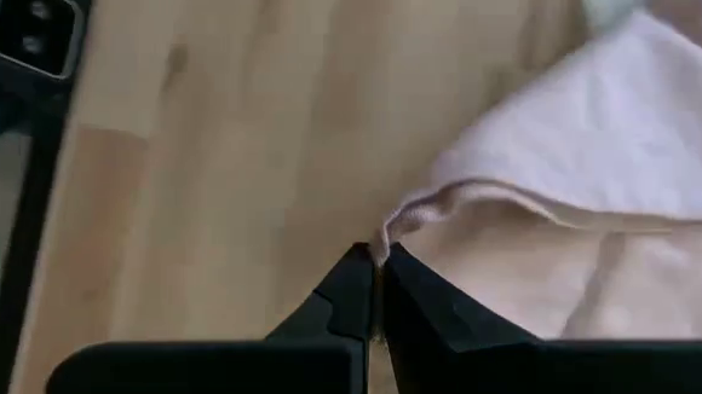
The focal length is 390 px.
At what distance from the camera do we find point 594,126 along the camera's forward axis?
17.1 centimetres

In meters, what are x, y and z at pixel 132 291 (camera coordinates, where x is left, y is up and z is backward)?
(0.120, -0.052, -0.213)

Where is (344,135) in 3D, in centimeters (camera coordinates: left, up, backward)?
(0.4, 3.2, -20.9)

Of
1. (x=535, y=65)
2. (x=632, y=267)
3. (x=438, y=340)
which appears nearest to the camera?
(x=438, y=340)

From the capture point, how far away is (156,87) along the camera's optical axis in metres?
0.217

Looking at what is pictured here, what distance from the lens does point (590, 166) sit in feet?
0.552

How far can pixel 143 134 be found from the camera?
0.708 feet

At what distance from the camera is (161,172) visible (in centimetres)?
21.4

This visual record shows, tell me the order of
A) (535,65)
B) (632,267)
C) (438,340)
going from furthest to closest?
(535,65) > (632,267) > (438,340)

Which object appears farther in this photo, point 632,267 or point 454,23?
point 454,23

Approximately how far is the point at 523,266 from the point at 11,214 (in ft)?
0.899

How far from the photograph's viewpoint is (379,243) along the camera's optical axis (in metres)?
0.105

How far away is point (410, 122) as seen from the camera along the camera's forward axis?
0.207 metres

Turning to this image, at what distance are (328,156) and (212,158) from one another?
0.064 m

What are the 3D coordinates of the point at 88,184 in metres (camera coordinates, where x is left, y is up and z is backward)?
(0.147, 0.007, -0.217)

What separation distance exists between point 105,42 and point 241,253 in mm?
144

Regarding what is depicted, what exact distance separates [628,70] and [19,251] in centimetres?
32.7

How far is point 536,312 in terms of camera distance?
174 mm

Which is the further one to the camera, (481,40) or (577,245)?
(481,40)

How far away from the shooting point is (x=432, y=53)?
0.680 feet

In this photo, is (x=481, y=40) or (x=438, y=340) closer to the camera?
(x=438, y=340)

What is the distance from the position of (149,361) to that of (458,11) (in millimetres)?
220

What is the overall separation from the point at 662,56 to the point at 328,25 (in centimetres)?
15.9
